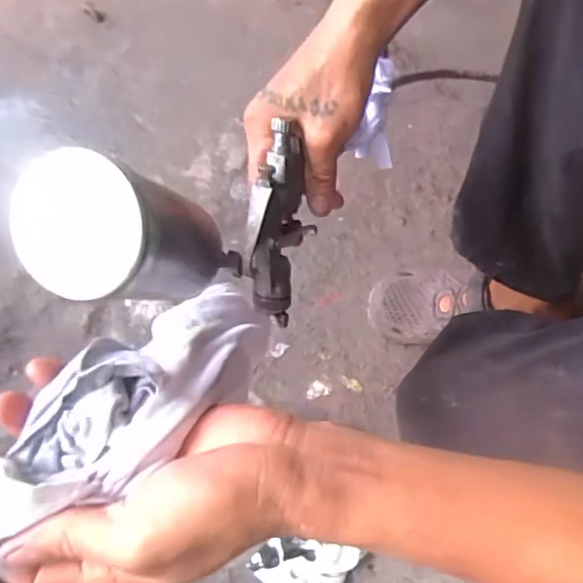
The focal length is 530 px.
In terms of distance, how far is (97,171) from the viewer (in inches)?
12.77

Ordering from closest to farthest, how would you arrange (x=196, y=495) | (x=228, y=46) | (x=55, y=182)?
(x=196, y=495)
(x=55, y=182)
(x=228, y=46)

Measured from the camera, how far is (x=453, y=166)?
0.81 metres

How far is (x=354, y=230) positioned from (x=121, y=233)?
1.643 feet

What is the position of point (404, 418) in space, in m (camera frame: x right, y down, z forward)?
(0.101, 0.113, 0.441)

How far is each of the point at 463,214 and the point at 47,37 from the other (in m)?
0.74

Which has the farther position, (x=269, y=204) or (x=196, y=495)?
(x=269, y=204)

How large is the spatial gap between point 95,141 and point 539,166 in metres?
0.65

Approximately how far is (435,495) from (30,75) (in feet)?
3.10

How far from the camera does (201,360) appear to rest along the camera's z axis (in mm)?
275

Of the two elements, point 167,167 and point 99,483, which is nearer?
point 99,483

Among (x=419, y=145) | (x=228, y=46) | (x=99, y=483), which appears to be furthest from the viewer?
(x=228, y=46)

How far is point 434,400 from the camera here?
0.43 meters

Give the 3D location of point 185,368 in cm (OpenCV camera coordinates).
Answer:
(-4.9, 4.0, 26.8)

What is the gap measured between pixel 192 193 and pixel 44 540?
2.080ft

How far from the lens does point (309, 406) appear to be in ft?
2.20

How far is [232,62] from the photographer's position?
93.2 centimetres

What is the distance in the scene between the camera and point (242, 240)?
0.79 meters

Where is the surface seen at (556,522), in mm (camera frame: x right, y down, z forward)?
(131, 114, 226)

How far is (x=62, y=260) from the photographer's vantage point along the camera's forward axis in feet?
1.09

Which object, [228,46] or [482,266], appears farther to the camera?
[228,46]

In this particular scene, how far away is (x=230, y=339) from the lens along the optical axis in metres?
0.29

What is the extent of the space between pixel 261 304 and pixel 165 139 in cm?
51.6
